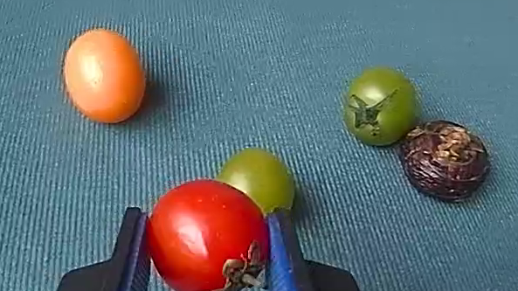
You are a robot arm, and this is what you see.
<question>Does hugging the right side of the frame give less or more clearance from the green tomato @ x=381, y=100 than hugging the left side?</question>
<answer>Less.</answer>
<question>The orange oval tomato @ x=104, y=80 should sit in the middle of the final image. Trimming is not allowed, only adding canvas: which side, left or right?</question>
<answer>Left.</answer>
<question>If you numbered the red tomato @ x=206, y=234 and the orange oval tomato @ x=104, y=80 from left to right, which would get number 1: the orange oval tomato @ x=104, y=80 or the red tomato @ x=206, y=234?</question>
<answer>The orange oval tomato.</answer>
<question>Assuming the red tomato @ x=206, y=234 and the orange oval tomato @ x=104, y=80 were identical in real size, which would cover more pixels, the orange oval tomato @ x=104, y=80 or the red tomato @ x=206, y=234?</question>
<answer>The red tomato.</answer>
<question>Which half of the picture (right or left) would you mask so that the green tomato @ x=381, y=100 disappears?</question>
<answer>Right.</answer>
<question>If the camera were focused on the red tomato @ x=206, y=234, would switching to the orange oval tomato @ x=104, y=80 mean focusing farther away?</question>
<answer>Yes.</answer>
